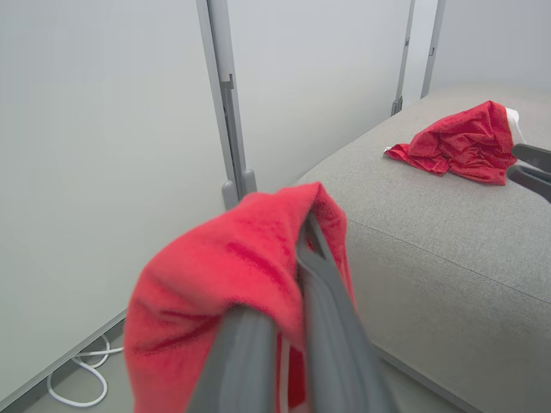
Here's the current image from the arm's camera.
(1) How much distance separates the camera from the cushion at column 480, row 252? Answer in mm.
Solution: 360 mm
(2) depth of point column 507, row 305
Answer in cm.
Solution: 32.7 cm
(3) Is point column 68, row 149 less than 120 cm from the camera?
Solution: yep
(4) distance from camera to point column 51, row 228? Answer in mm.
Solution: 514 mm
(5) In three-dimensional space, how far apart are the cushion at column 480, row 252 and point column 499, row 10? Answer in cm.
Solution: 128.0 cm
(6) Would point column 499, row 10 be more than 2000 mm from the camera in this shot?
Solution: nope
